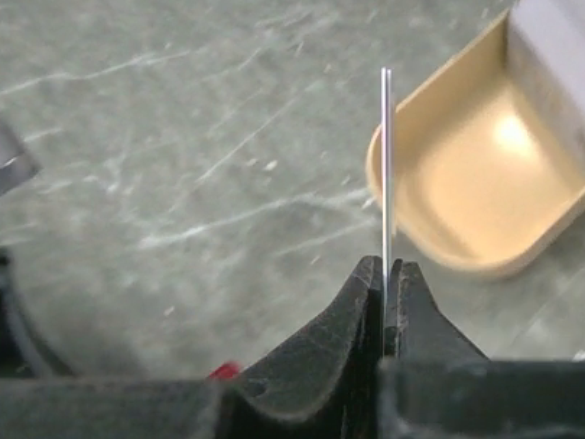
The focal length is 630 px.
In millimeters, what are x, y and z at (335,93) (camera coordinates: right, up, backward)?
(28, 79, -391)

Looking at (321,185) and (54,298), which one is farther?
(54,298)

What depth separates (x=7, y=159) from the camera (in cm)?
24.8

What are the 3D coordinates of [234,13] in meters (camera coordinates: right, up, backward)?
(-0.038, 0.141, -0.438)

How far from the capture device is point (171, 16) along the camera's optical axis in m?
0.456

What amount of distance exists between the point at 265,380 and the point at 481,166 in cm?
28.5

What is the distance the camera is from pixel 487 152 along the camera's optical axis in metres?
0.341

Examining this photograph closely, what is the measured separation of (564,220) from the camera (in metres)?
0.286

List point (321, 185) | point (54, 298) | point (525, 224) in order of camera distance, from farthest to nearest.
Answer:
point (54, 298), point (321, 185), point (525, 224)

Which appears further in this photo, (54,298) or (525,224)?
(54,298)

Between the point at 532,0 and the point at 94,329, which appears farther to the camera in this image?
the point at 94,329

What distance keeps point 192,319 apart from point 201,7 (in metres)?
0.217

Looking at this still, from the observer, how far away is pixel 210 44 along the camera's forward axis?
1.432 feet

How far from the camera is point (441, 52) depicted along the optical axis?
375 millimetres

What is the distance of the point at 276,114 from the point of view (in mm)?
401

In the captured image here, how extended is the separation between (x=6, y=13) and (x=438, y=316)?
50.0cm

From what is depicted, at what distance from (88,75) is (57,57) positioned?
0.035 m

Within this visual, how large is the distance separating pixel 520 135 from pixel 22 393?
1.106 ft

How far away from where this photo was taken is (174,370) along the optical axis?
0.371 m

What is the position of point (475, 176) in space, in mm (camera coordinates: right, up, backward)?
(102, 24, -339)

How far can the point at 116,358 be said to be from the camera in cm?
38.6

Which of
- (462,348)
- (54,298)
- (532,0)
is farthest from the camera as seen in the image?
(54,298)

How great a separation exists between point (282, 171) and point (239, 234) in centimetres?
4.6
